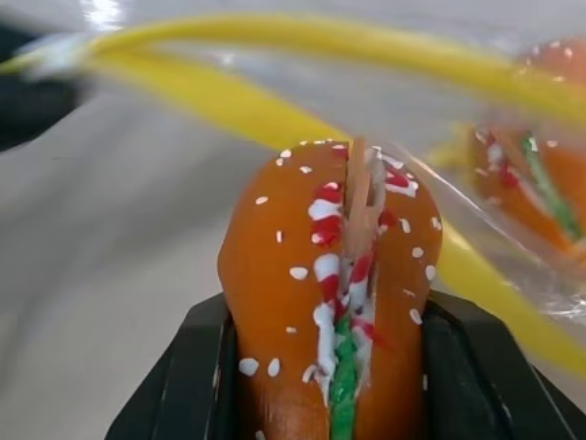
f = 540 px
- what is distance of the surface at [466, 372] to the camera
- 2.6 in.
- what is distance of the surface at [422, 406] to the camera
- 2.7 in.
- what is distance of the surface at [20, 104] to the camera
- 4.3 in.
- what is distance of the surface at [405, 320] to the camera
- 2.8 in.
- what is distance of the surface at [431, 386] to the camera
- 2.7 in.
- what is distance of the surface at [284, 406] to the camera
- 2.5 in.
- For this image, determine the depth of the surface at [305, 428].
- 2.5 in.
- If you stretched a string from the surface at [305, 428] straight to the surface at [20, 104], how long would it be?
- 3.5 in.
